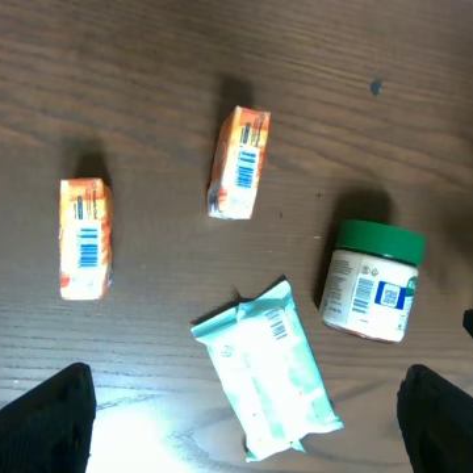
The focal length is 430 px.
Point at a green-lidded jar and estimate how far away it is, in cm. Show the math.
Location: (379, 250)
Endpoints: (358, 334), (386, 225)
Size in the image = √((386 - 358)² + (334 - 225)²) = 113 px
Actual size ≈ 8.2 cm
Depth = focal length × actual size / size in the image = 430 × 8.2 / 113 = 31.2 cm
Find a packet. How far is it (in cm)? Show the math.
Location: (254, 339)
Endpoints: (227, 393), (311, 357)
Size in the image = √((311 - 227)² + (393 - 357)²) = 91 px
Actual size ≈ 7.3 cm
Depth = focal length × actual size / size in the image = 430 × 7.3 / 91 = 34.5 cm
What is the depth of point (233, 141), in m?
0.286
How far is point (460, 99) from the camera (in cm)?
40.3
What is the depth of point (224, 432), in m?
0.345
